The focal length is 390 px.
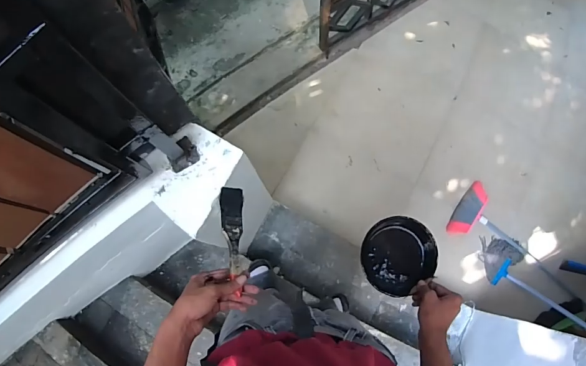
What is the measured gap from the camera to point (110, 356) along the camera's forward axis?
116.0 cm

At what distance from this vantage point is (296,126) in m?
1.919

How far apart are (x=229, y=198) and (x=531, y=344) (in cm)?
108.0

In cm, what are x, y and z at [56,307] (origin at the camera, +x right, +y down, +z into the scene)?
(-82.2, 43.9, 109.9)

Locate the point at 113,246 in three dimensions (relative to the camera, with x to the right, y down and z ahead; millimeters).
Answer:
(-520, 188, 1019)

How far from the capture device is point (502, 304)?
5.258ft

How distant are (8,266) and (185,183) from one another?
1.695ft

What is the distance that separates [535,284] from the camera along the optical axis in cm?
166.6

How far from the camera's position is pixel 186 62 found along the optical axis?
84.48 inches

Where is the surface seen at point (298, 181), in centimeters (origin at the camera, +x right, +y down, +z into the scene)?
(2.8, -0.8, 185.2)

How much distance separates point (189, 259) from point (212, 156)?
2.234 ft

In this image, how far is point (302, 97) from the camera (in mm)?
1949

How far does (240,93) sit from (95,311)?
1333 millimetres

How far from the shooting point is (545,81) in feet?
6.258

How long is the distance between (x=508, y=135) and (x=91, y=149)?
6.490 ft

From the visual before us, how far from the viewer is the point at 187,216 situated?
89.5 centimetres

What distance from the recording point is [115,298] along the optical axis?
1.298 m

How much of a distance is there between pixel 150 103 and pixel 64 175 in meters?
0.235
